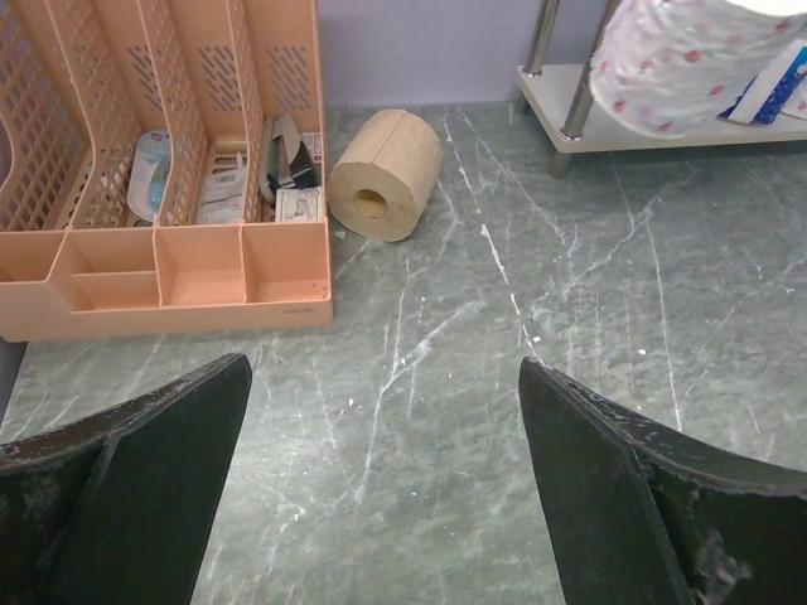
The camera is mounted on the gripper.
* **the tan roll @ (382, 182) tip-to-tip length:** 14.9 cm
* **the tan roll @ (382, 182) width across:** 10.1 cm
* **the white roll @ (673, 62) z-depth:** 35.4 cm
